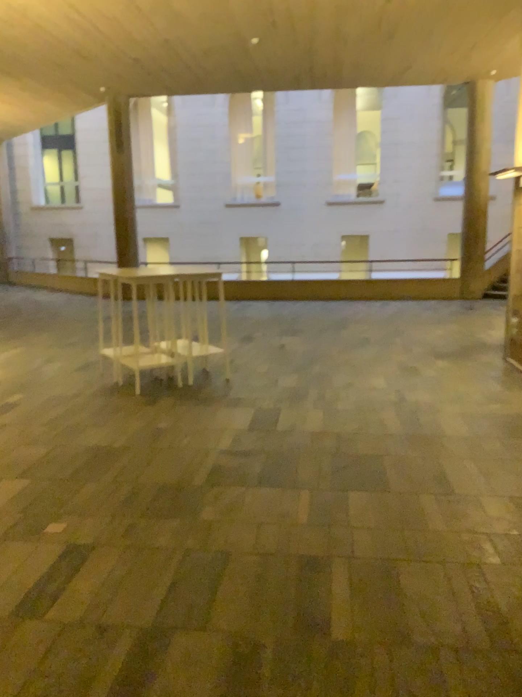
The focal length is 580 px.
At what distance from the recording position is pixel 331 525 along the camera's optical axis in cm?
312

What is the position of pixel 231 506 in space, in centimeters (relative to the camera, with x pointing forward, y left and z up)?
(336, 17, -95)

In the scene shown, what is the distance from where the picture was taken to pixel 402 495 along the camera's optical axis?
3.45 metres

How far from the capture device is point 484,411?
15.9 ft

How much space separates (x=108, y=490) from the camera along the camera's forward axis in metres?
3.57

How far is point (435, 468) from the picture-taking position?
382 centimetres

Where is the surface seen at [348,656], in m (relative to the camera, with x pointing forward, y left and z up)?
(2.14, -0.32, -1.16)

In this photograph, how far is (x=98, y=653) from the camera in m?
2.18

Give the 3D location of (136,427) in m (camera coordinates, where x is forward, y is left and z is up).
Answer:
(4.61, 0.98, -0.69)

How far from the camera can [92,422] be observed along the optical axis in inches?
186

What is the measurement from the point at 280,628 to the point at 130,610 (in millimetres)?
632

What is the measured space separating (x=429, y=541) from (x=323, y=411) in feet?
6.63

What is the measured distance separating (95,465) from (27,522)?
800mm

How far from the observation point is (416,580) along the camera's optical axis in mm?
2611

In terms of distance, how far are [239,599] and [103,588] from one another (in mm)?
608

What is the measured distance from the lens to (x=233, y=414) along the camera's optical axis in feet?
15.9

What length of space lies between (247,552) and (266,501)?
0.58 meters

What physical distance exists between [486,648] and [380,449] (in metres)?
2.01
